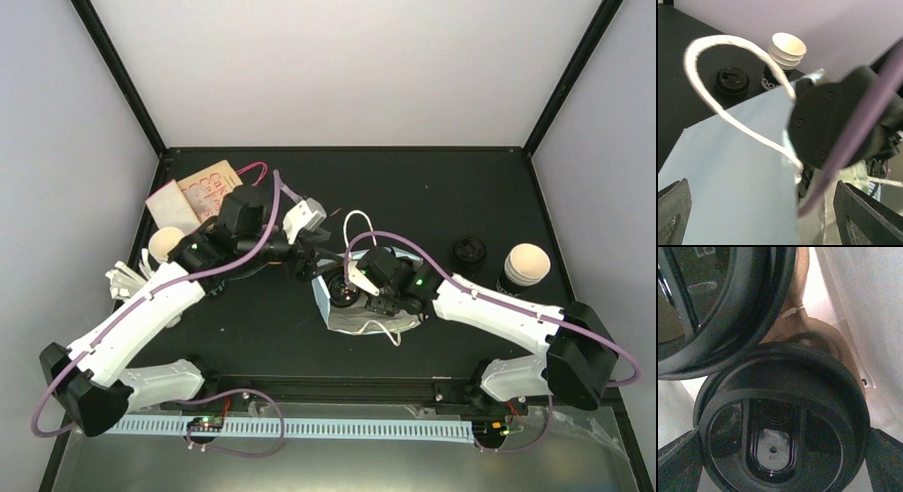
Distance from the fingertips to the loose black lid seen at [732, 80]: 43.9 cm.
